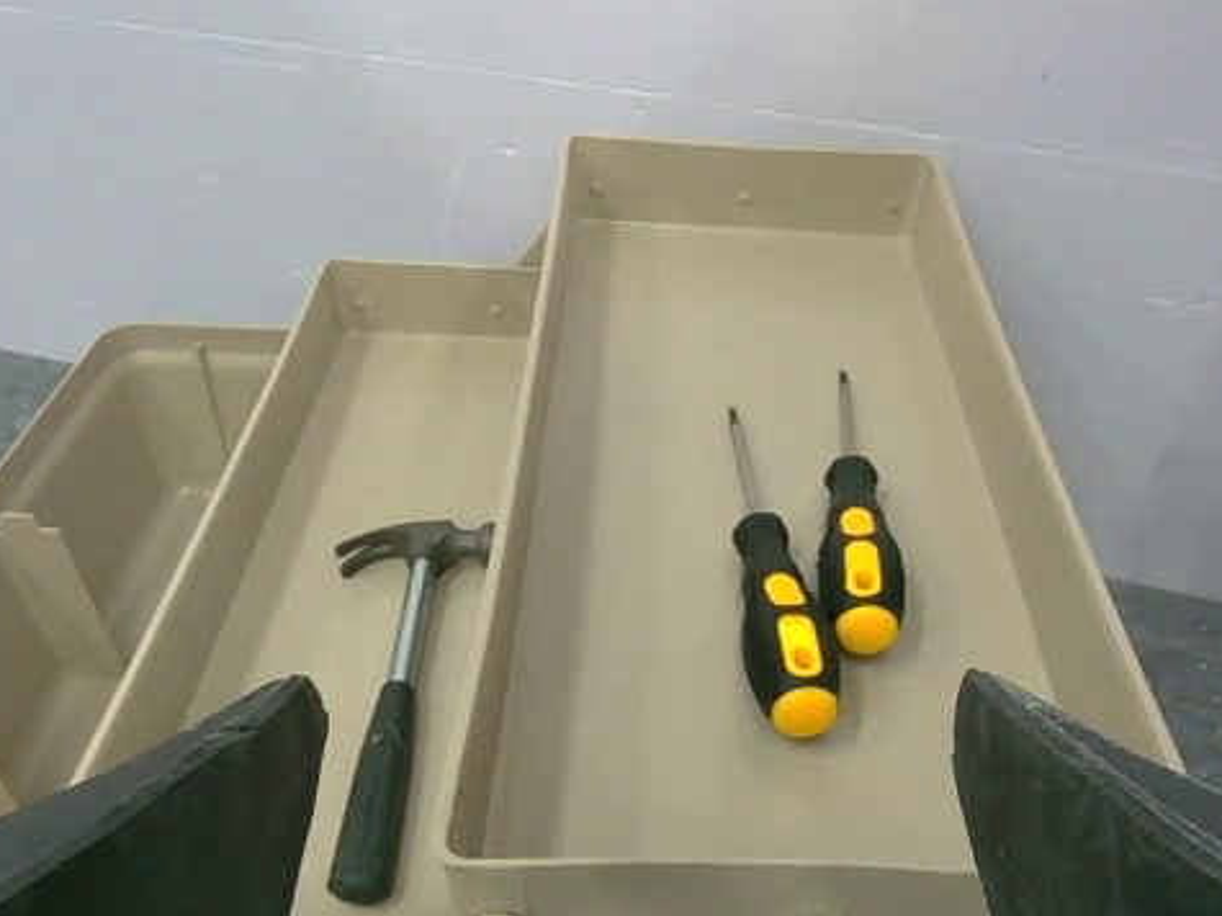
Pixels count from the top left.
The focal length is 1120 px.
**Would the black-and-yellow screwdriver handle seen at (857, 554) go between two walls 1 centimetre apart? Reply YES or NO.**
NO

**Could you check which is nearer to the camera, the black-and-yellow screwdriver handle seen at (857, 554) or the hammer seen at (436, 544)?**
The black-and-yellow screwdriver handle

**The black-and-yellow screwdriver handle seen at (857, 554) to the toolbox seen at (721, 292), how far in cm? Roughly is fine.**
20 centimetres

**Let me know the depth of the toolbox seen at (721, 292). Give it in cm. Roughly is fine.**
49 centimetres

